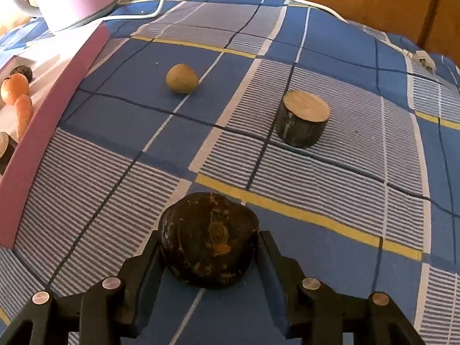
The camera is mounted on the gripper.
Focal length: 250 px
Q: Which is smaller in real life, the small tan round fruit seen at 181,79 or the dark cut stub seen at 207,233?
A: The small tan round fruit.
Q: To be at the dark cut stub, must the shallow pink-rimmed tray seen at 53,57 go farther from the camera or closer to it?
A: Closer.
Q: In this wrist-camera image, is the dark cut stub closer to the camera than the small tan round fruit seen at 181,79 or farther from it?
A: Closer.
Q: Down or up in the picture: which way must the small tan round fruit seen at 181,79 go to end up at the dark cut stub?
A: Down.
